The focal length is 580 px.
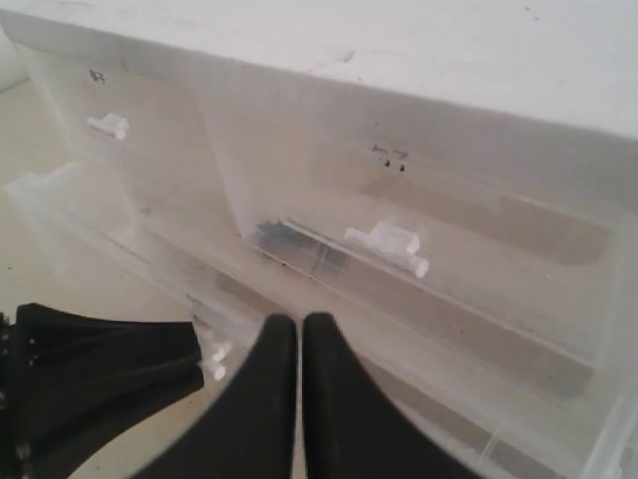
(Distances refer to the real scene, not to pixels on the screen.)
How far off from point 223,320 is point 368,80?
0.563 feet

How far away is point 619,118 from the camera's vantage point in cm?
11.7

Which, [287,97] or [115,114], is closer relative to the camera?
[287,97]

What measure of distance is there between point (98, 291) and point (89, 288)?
0.035 ft

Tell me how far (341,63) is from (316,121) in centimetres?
1.7

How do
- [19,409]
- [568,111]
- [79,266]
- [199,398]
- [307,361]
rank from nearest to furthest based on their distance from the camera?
[307,361] < [568,111] < [19,409] < [199,398] < [79,266]

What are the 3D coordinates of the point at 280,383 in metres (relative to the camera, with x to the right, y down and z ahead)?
(-0.006, 0.022, 0.089)

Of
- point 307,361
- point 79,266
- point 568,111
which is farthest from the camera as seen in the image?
point 79,266

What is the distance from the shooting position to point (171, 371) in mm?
255

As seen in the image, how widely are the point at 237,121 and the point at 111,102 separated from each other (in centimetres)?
9.8

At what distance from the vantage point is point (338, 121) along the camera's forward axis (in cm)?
15.8

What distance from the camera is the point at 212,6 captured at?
25.5 cm

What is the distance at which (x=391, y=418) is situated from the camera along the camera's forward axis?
0.081m

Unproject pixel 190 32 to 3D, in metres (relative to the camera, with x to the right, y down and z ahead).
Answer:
(-0.047, -0.076, 0.208)

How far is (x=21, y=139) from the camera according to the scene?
2.415 feet

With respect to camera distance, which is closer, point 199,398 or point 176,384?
point 176,384

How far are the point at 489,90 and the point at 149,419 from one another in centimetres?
31.3

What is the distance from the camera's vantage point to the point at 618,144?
114 mm

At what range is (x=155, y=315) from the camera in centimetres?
44.2

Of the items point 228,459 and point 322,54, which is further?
point 322,54

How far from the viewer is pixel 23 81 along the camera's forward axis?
2.960ft

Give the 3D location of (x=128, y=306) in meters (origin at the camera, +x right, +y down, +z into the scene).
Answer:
(-0.150, 0.052, 0.455)

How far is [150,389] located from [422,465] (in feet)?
0.660
